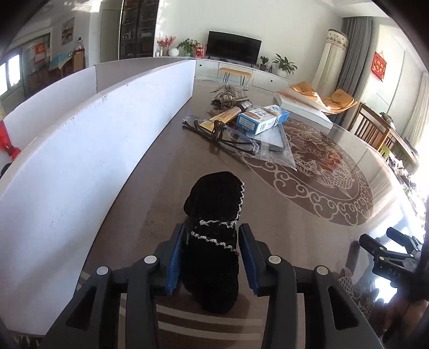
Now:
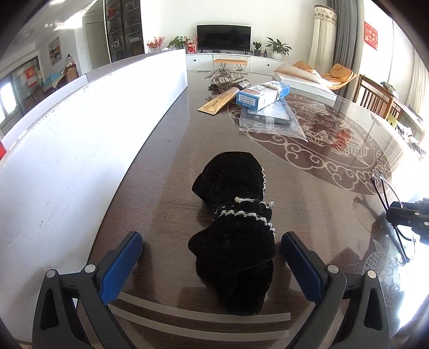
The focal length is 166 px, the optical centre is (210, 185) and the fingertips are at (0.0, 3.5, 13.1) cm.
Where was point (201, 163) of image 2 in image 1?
[196, 180]
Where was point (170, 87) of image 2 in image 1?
[176, 98]
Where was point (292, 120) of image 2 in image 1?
[285, 148]
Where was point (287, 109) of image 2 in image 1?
[283, 136]
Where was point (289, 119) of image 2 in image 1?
[283, 146]
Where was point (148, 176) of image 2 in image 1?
[146, 187]
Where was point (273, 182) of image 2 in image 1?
[259, 207]
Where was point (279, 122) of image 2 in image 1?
[273, 149]
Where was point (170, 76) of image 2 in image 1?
[178, 87]
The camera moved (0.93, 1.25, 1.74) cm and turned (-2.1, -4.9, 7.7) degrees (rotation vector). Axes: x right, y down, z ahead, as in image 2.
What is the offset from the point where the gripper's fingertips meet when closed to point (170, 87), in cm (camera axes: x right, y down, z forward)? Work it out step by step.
Match in image 1: (176, 98)
Lens distortion: too large to triangulate
Estimated depth: about 25.5 cm
Right of the camera: about -7.1 cm
Down from the camera: about -17.6 cm
Offset = (right, down, depth) - fingertips = (-7.1, -17.6, 25.5) - (0.0, 3.5, 13.1) = (-7.1, -21.1, 12.4) cm
Would the fingertips close on that exact spot? no
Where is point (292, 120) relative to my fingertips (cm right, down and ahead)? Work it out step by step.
Match in image 1: (285, 148)
Lens distortion: too large to triangulate
Estimated depth: about 24.0 cm
Right of the camera: about 13.8 cm
Down from the camera: about -11.0 cm
Offset = (right, down, depth) - fingertips = (13.8, -11.0, 24.0) - (0.0, 3.5, 13.1) = (13.8, -14.5, 10.9) cm
Would the fingertips close on that exact spot? no
